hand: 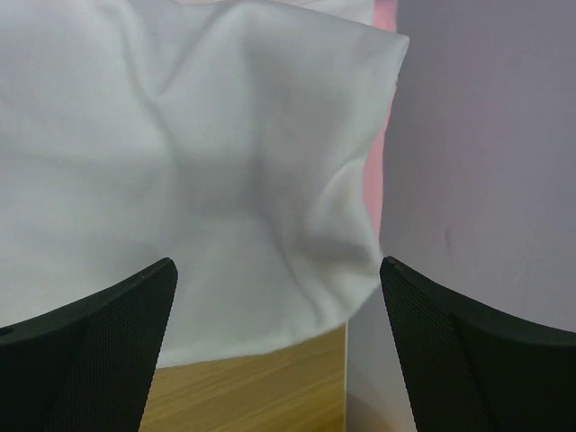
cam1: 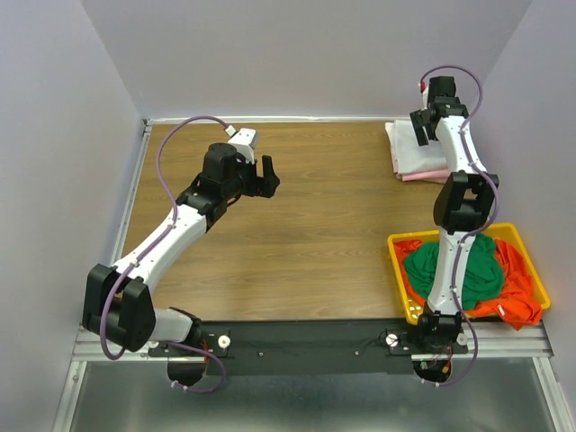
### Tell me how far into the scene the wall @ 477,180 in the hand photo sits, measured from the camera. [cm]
25.0 centimetres

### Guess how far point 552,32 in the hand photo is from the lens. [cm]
20.0 centimetres

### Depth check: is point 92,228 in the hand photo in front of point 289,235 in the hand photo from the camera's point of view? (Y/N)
Y

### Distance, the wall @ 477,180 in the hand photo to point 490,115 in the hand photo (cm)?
4.5 centimetres

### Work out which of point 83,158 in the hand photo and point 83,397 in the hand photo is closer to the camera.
point 83,397 in the hand photo

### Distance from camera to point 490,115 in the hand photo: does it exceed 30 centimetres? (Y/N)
N

